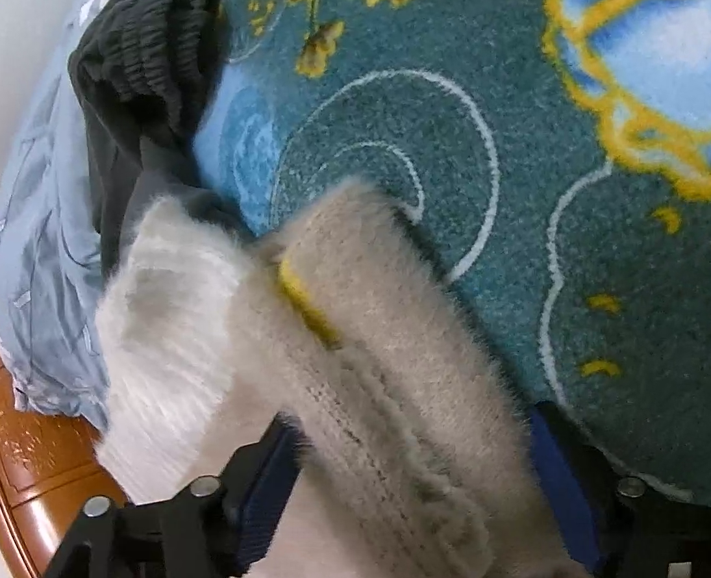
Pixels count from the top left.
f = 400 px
the point at column 512, row 182 depth from viewpoint: 10.1 cm
point-to-point distance the point at column 216, row 489–the point at column 124, row 20: 25.6 cm
3D dist the point at column 512, row 182 to the point at column 393, row 291: 4.8 cm
camera range gap the point at column 124, row 20 over the point at column 237, row 487: 9.2 cm
greater camera distance (the point at column 393, row 291, the point at column 216, row 489): the point at column 393, row 291
the point at column 560, row 488 camera depth: 7.9 cm
the point at column 632, row 447 distance from lens: 8.6 cm
